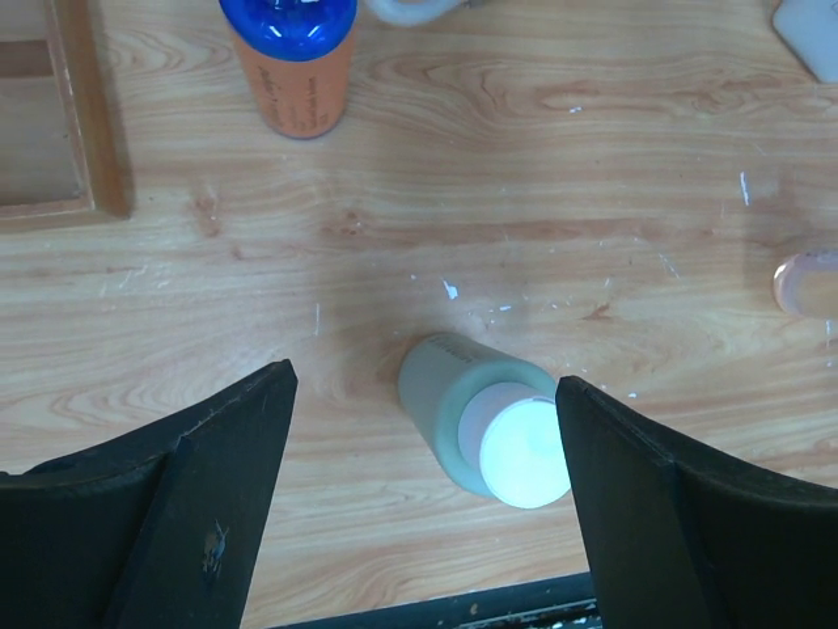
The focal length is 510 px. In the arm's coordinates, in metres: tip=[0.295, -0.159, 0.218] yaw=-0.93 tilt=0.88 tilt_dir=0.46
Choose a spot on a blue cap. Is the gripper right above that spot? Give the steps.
Blue cap: pixel (286, 29)
Going straight down, the gripper lands at: (366, 341)
Gap right in the image ≈ -0.046 m
Gap up in the image ≈ 0.129 m
Image right, in the arm's axes = (cos(yaw), sin(yaw)) = (cos(-0.93), sin(-0.93)) = (0.598, -0.802)
Image up, in the arm's axes = (-sin(yaw), cos(yaw)) = (0.802, 0.598)
Move = gap right × image right + gap up × image up = -0.046 × (0.598, -0.802) + 0.129 × (0.802, 0.598) = (0.076, 0.114) m
Target = tip + move = (0.295, -0.159) + (0.076, 0.114) = (0.371, -0.045) m
Length of the move = √(0.076² + 0.114²) = 0.137 m
Lined up (within 0.02 m)? 0.137 ≥ 0.02, so no
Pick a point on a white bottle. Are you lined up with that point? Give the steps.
White bottle: pixel (481, 405)
Going straight down, the gripper lands at: (366, 341)
Gap right in the image ≈ 0.038 m
Gap up in the image ≈ -0.019 m
Image right, in the arm's axes = (cos(yaw), sin(yaw)) = (cos(-0.93), sin(-0.93)) = (0.598, -0.802)
Image up, in the arm's axes = (-sin(yaw), cos(yaw)) = (0.802, 0.598)
Move = gap right × image right + gap up × image up = 0.038 × (0.598, -0.802) + (-0.019) × (0.802, 0.598) = (0.007, -0.042) m
Target = tip + move = (0.295, -0.159) + (0.007, -0.042) = (0.302, -0.201) m
Length of the move = √(0.007² + (-0.042)²) = 0.043 m
Lined up (within 0.02 m)? 0.043 ≥ 0.02, so no
